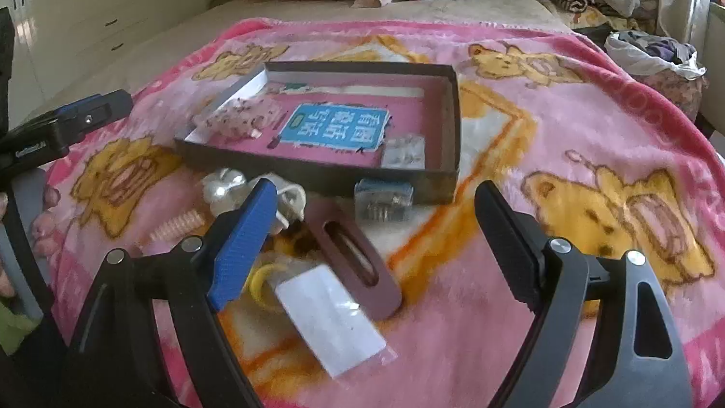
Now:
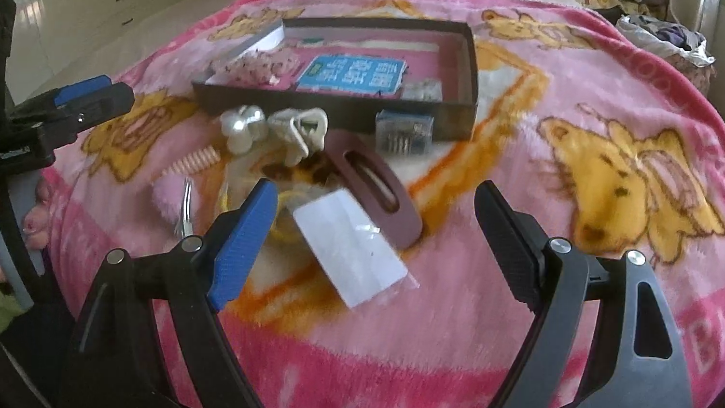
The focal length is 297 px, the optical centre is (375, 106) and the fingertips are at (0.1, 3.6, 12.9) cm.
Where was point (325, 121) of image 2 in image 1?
[303, 196]
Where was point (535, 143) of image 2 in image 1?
[519, 203]
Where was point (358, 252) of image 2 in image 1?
[338, 327]
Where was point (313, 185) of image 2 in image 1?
[294, 258]
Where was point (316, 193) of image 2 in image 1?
[297, 268]
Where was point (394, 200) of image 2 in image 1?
[373, 272]
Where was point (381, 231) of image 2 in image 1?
[360, 306]
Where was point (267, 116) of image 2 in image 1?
[249, 177]
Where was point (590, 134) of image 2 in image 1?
[577, 186]
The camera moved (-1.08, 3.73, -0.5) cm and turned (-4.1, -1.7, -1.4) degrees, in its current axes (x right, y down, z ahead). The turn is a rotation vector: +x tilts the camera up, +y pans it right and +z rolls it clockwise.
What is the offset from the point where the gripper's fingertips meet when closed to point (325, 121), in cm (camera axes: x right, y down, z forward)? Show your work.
Match in image 1: (303, 196)
Lens distortion: too large to triangulate
Estimated depth ≈ 21.0 cm
Right of the camera = (x - centre x) · depth / focal length = (325 - 375) · 21.0 / 297 = -3.5 cm
Down from the camera = (y - centre y) · depth / focal length = (121 - 106) · 21.0 / 297 = 1.1 cm
Offset = (right, down, depth) - fingertips = (-3.5, 1.1, 21.0) - (0.1, 3.6, 12.9) = (-3.6, -2.5, 8.1) cm
Between the fingers? no
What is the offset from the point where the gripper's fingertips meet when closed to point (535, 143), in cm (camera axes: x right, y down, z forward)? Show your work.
Match in image 1: (519, 203)
Lens distortion: too large to triangulate
Estimated depth ≈ 22.5 cm
Right of the camera ≈ 13.6 cm
Down from the camera ≈ 3.1 cm
Offset = (right, down, depth) - fingertips = (13.6, 3.1, 22.5) - (0.1, 3.6, 12.9) = (13.5, -0.5, 9.6) cm
Between the fingers? no
